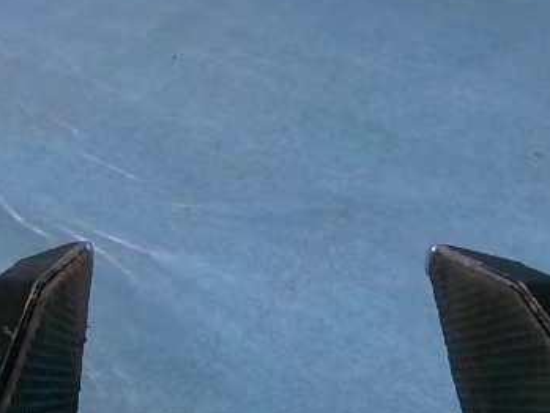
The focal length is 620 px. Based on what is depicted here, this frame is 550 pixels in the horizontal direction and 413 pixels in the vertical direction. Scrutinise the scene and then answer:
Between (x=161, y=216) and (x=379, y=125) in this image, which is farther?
(x=379, y=125)

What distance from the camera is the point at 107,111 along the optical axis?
0.263m

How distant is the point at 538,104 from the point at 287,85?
0.321ft

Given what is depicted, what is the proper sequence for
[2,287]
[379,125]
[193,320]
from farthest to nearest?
[379,125], [193,320], [2,287]

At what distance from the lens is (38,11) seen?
32.4 centimetres

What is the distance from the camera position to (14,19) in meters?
0.319

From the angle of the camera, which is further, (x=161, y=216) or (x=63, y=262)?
(x=161, y=216)

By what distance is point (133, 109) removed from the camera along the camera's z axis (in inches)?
10.36

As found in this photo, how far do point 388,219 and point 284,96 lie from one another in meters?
0.078

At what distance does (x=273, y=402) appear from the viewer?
17.1 centimetres

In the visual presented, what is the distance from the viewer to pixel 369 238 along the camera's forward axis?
0.211 meters

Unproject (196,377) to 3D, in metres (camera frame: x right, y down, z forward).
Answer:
(-0.022, 0.049, 0.176)

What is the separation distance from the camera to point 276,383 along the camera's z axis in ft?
0.574

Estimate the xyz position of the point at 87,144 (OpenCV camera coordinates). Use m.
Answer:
(-0.076, -0.025, 0.248)

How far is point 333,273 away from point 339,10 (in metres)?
0.161

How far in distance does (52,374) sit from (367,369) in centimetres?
11.8

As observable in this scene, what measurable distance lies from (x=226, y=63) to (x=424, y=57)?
8.6 cm

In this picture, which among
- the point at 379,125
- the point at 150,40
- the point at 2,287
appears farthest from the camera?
the point at 150,40

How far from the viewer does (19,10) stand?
12.86 inches

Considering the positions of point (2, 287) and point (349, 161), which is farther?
point (349, 161)

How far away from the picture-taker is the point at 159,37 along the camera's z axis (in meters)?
0.302

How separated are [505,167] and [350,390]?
0.348 feet

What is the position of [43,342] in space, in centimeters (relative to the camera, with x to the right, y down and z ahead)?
(-2.8, 1.7, 7.3)
